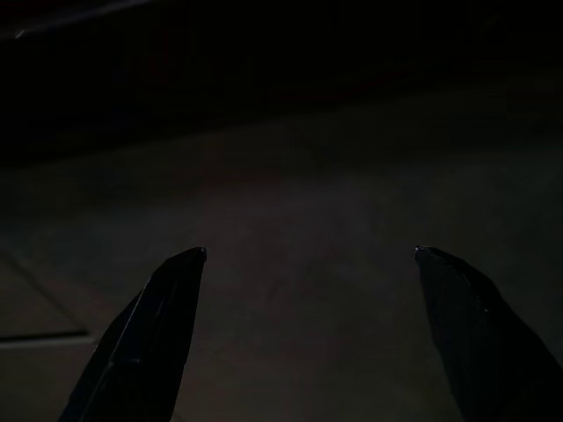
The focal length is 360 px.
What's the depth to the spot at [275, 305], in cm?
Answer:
29.5 cm.
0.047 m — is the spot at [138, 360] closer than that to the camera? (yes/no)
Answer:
No.
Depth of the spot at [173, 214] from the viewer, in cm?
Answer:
23.6 cm.
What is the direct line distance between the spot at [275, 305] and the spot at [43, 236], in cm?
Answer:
18.5 cm.
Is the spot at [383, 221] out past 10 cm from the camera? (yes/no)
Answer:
Yes.
